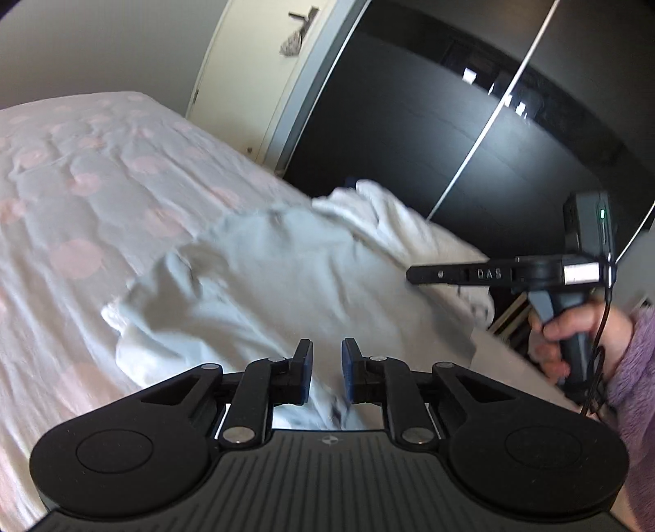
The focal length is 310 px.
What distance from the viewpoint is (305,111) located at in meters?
1.524

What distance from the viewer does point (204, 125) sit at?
1.861m

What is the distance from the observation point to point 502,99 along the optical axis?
1042mm

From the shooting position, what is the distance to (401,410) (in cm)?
6.9

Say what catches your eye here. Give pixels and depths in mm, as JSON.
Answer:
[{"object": "dark wardrobe", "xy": [450, 123], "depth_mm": 1213}, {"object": "pale blue-grey shirt", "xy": [287, 278], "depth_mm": 264}]

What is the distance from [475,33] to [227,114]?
61.25 inches

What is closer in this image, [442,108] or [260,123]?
[442,108]

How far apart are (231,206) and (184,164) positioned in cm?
16.7

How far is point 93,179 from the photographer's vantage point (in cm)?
37.5

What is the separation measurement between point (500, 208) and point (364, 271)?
1.243 metres

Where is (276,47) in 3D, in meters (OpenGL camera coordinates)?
(-0.309, 1.300, -1.397)

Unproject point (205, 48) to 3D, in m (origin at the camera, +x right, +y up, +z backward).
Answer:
(-0.867, 1.559, -1.570)

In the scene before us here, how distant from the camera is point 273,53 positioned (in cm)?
142.2

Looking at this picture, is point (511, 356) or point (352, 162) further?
point (352, 162)

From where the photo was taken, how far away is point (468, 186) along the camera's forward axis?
128.3cm

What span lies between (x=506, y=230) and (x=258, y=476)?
150.9cm

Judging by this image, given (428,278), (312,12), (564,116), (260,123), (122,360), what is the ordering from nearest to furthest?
(122,360) < (428,278) < (564,116) < (312,12) < (260,123)

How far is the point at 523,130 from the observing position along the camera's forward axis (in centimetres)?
104.6
